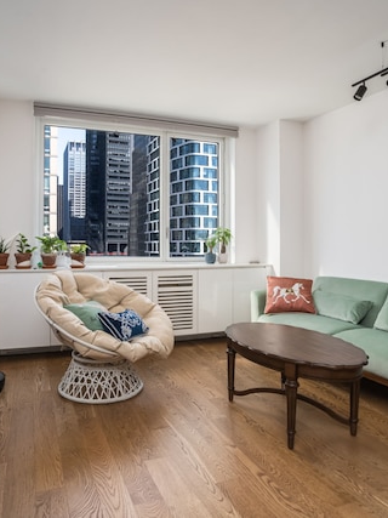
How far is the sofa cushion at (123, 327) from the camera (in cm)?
283.0
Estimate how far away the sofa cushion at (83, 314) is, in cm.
285.2
